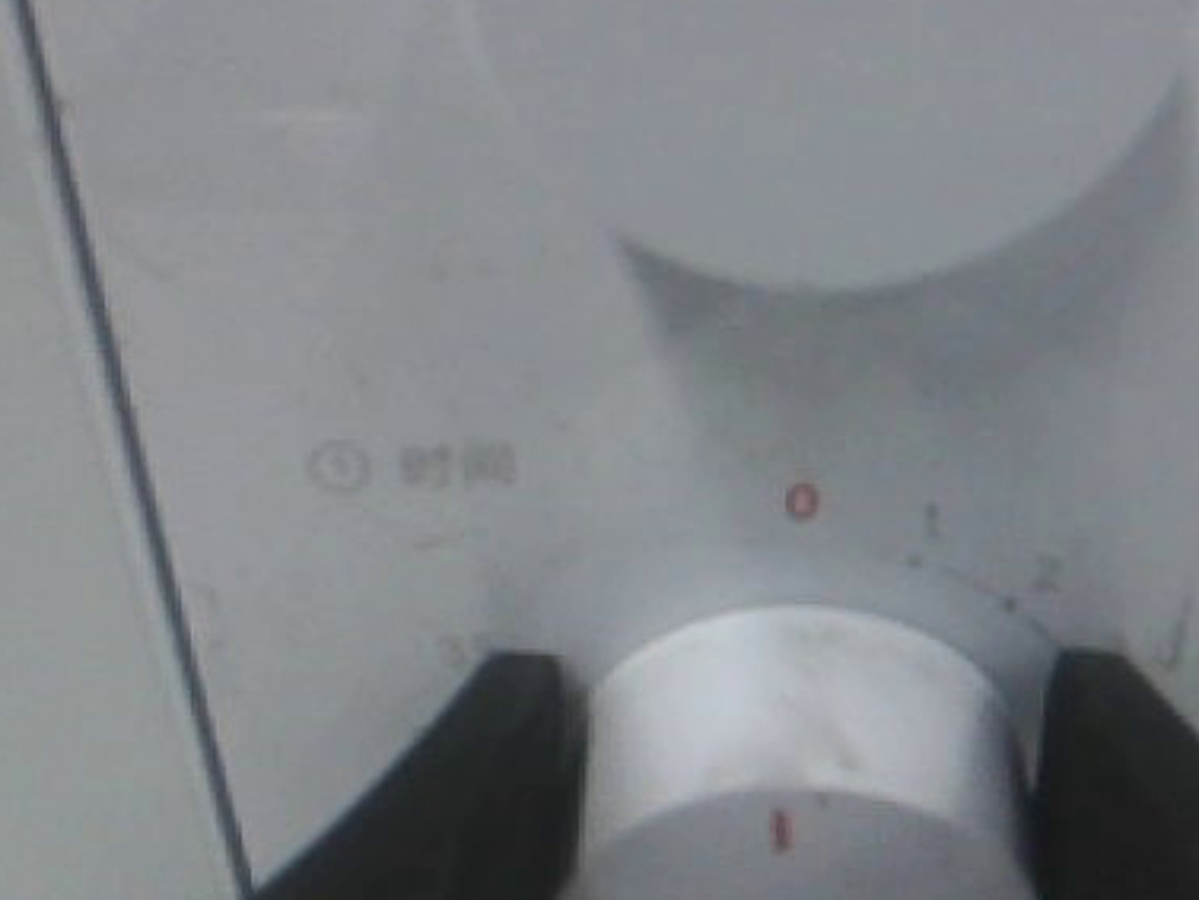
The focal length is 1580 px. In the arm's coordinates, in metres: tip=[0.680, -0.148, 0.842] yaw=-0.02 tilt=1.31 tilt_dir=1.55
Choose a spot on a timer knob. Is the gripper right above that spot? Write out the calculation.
Timer knob: pixel (790, 869)
Going straight down, the gripper lands at: (798, 764)
Offset right in the picture: about -0.001 m
Offset up in the picture: about -0.012 m
Picture right, in the arm's axes = (cos(yaw), sin(yaw)) = (cos(-0.02), sin(-0.02)) = (1.000, -0.020)
Picture up, in the arm's axes = (-sin(yaw), cos(yaw)) = (0.020, 1.000)
Move = offset right * picture right + offset up * picture up = -0.001 * (1.000, -0.020) + (-0.012) * (0.020, 1.000) = (-0.001, -0.012) m
New position = tip + move = (0.680, -0.148) + (-0.001, -0.012) = (0.679, -0.160) m
Distance to move = sqrt((-0.001)^2 + (-0.012)^2) = 0.012 m
Lined up (within 0.02 m)? 0.012 < 0.02, so yes
